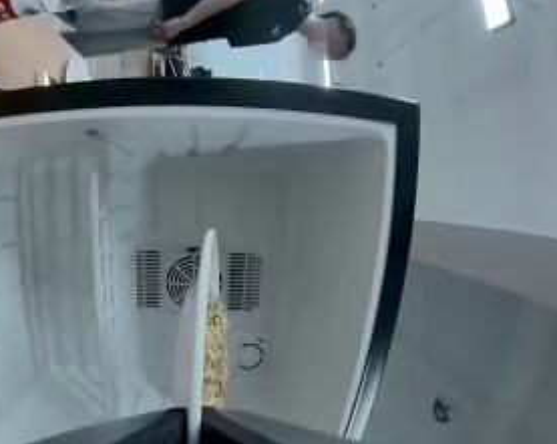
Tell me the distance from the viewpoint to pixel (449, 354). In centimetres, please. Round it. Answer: I'd say 271 centimetres.
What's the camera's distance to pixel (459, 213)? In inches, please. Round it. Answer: It's 121 inches away.
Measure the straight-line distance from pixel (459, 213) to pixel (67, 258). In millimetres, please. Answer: They're about 3460 millimetres apart.
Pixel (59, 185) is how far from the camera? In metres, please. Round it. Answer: About 0.32 metres.
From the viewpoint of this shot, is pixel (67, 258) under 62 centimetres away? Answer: yes
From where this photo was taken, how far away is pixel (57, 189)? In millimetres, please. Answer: 322 millimetres or so.
